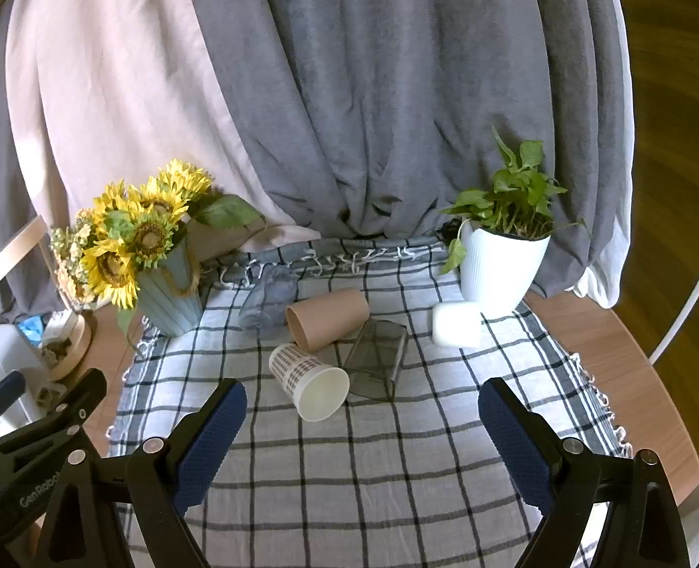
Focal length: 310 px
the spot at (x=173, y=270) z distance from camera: 412 mm.
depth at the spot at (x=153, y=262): 320 mm.
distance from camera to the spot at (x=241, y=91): 399 mm.
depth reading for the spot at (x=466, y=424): 329 mm.
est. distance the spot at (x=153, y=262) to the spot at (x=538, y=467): 396 mm.
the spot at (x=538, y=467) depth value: 59 mm.
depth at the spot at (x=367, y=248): 593 mm.
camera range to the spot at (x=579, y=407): 311 mm.
